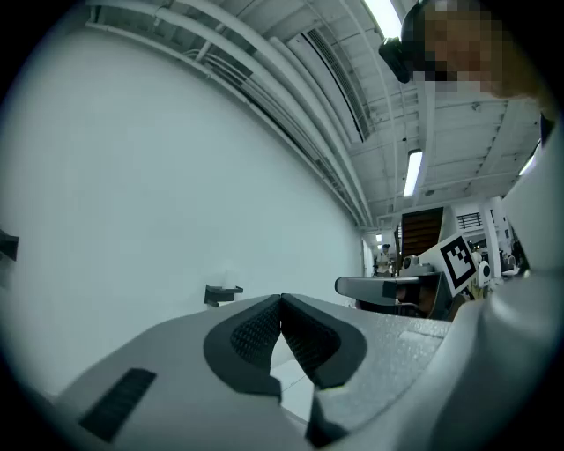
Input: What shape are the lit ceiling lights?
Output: They're long, narrow rectangular strips.
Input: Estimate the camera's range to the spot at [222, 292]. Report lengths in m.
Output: roughly 0.58 m
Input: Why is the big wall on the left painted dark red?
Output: It isn't dark red; that wall is plain white.
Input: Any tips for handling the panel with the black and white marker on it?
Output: Hold it by its edges so the printed pattern stays clean and uncovered.
